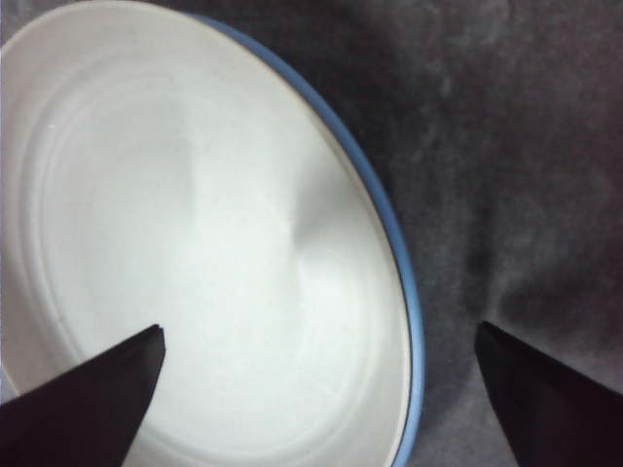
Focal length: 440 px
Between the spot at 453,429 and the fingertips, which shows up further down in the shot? The spot at 453,429.
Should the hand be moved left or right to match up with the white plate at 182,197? Left.
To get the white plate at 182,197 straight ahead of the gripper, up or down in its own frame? Up.
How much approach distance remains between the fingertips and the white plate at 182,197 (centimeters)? 6.2 centimeters.
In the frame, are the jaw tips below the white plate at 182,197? Yes.
